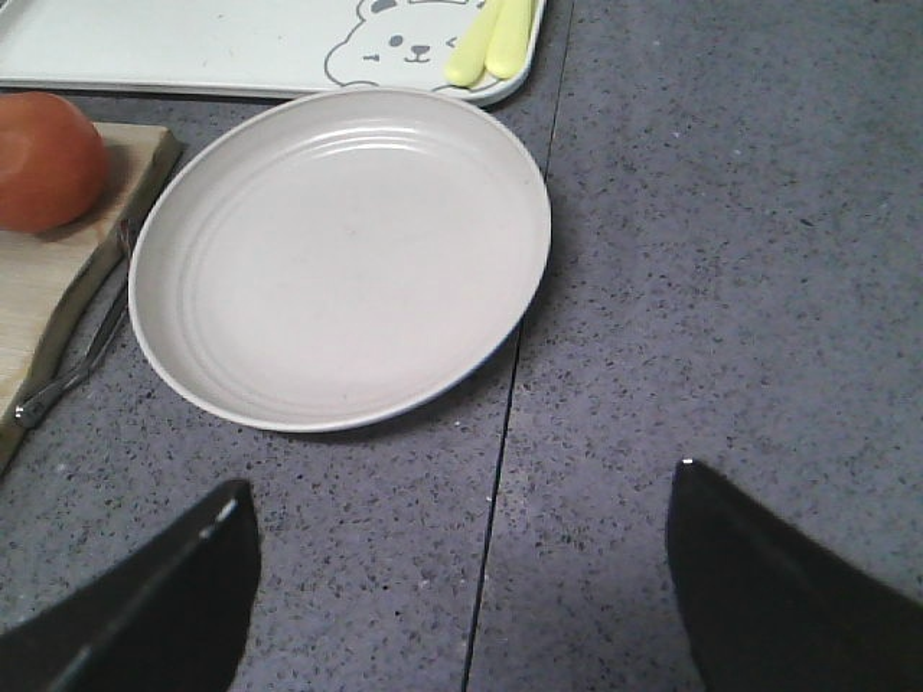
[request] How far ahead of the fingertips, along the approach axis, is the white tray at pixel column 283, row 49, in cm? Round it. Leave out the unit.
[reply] 38
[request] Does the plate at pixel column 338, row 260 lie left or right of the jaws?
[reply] left
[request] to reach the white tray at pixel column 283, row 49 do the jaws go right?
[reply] nope
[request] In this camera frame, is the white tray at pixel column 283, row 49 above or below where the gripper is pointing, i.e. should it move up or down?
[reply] up
